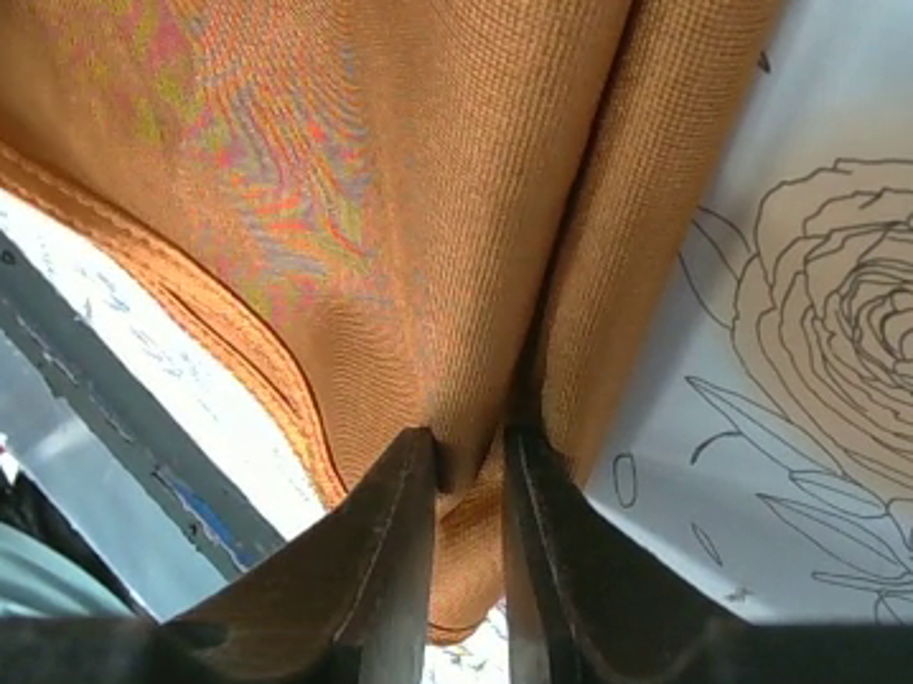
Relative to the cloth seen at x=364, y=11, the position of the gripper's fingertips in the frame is lower.
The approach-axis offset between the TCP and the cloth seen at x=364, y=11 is 15 mm.
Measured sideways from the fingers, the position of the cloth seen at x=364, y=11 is 11 mm left.
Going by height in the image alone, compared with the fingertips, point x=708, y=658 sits lower.
